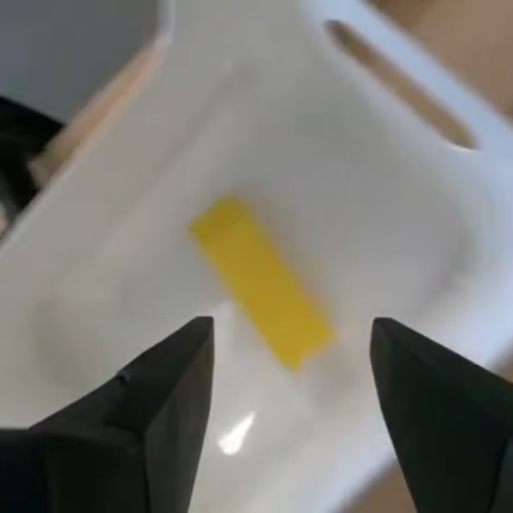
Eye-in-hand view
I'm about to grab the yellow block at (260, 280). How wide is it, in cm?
2.6
